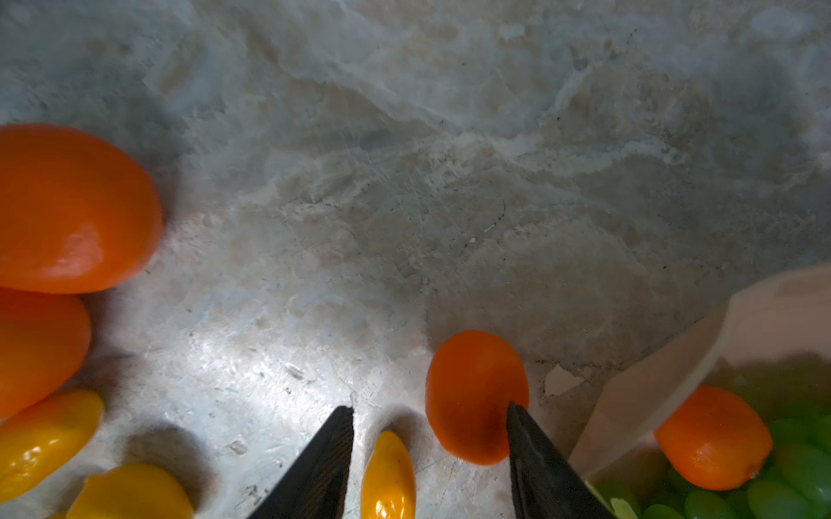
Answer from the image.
Would it be wrong to deny that the small orange fruit @ (x=472, y=391) is to the left of the round orange tangerine @ (x=715, y=438), from the camera's perspective? Format: JSON
Answer:
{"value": "yes"}
If a divider were set up midway between the round orange tangerine @ (x=715, y=438) and the small orange fruit @ (x=472, y=391), which compartment would the round orange tangerine @ (x=715, y=438) end up in, from the camera's view: left or right? Format: JSON
Answer:
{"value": "right"}
